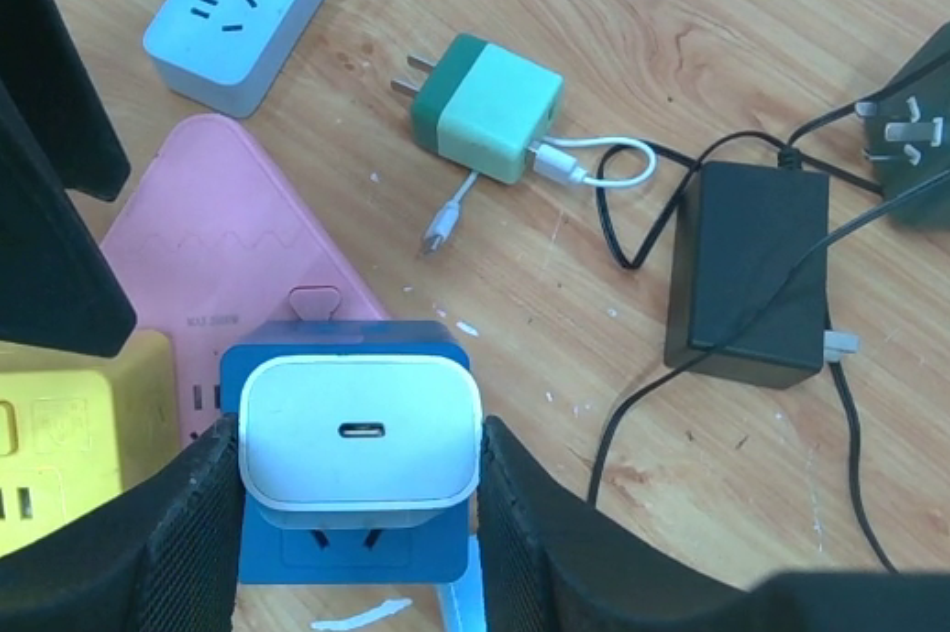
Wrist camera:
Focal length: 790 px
Which image half, left or right, should the arm drop a lid in so it shares a side with the pink adapter at <228, 261>?
[A] left
[B] right
[A] left
Taking x as the pixel column, increasing rightward, which object would argmin over x return: the pink adapter at <228, 261> or the plug at <486, 96>?
[A] the plug
[B] the pink adapter
[B] the pink adapter
